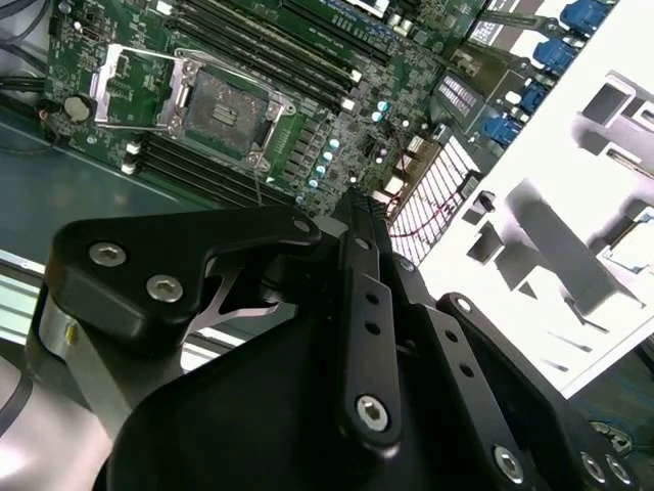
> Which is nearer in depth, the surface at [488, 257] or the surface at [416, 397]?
surface at [416, 397]
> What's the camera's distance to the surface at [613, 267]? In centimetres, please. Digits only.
42.0
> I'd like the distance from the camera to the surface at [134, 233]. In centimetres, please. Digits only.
8.2
